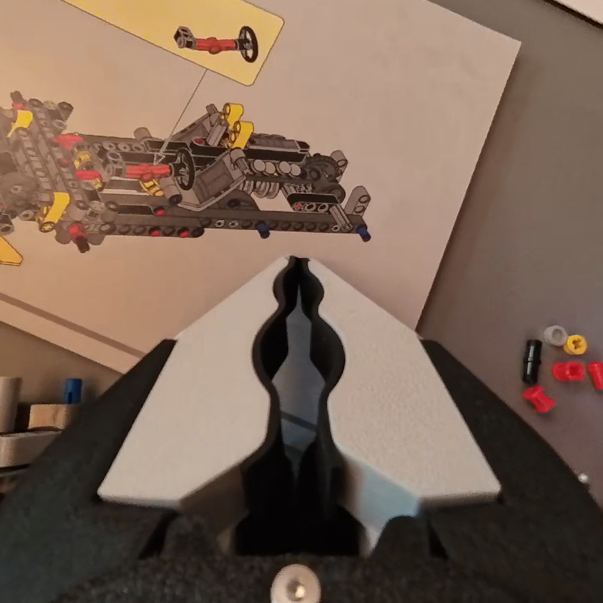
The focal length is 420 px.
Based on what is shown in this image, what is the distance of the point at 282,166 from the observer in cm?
16.2

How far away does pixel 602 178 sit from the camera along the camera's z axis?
0.177 m

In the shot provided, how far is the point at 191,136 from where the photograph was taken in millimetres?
160

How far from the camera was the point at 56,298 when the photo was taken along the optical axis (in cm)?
14.3

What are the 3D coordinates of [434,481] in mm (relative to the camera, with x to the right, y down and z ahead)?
(21, 29, 65)

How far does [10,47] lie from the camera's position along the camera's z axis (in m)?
0.158

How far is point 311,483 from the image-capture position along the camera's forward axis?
0.460 feet

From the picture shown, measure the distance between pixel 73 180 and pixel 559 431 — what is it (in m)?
0.202

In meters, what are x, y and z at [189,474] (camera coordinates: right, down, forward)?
(-0.018, 0.028, 0.067)

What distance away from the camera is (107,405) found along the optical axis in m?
0.079

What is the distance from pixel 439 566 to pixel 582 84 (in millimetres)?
215

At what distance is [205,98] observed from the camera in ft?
0.537

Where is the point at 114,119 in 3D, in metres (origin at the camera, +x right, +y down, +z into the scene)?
(-0.070, -0.068, 0.158)

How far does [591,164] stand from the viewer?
7.02 inches

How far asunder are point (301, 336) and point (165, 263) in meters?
0.055
